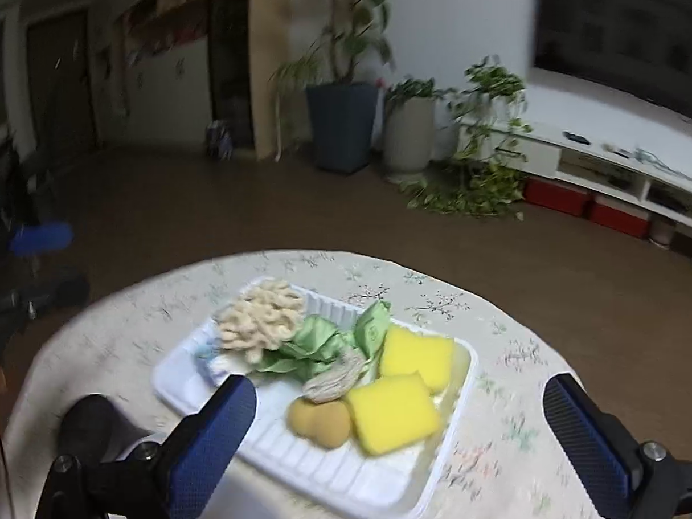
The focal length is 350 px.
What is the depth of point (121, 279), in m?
1.170
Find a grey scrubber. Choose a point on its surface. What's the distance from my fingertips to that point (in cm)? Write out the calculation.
Where the fingertips would meet: at (401, 374), depth: about 12.9 cm
Grey scrubber: at (335, 378), depth: about 26.1 cm
Ahead = object depth - fingertip depth = 26.1 - 12.9 = 13.2 cm
Right of the fingertips: about -5.0 cm
Down from the fingertips: about 4.2 cm
Straight-line distance = sqrt(ahead^2 + right^2 + down^2) = sqrt(13.2^2 + (-5.0)^2 + 4.2^2) = 14.7 cm
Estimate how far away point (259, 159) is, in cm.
227.1
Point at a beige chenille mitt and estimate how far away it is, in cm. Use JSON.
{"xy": [261, 321], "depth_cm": 26.6}
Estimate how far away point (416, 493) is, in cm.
22.2
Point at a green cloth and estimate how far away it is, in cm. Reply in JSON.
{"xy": [318, 344], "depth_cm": 27.1}
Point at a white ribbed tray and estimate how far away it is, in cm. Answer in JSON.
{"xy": [341, 475], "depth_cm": 24.9}
